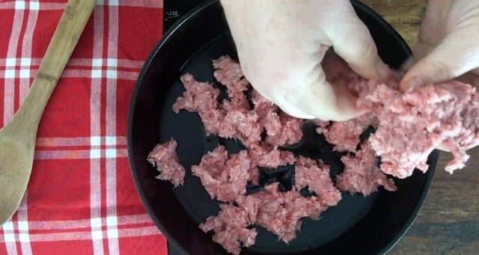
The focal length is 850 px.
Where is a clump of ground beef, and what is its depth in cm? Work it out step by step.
Location: (363, 173)
Opposite edges: (341, 160), (397, 188)
Size in pixels = sqrt((397 - 341)**2 + (188 - 160)**2) = 63 px
True size ~ 5.7 cm
Depth = focal length * true size / size in pixels = 850 * 5.7 / 63 = 76.9 cm
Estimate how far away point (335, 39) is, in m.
0.60
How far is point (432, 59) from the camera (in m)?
0.59
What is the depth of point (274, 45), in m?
0.59
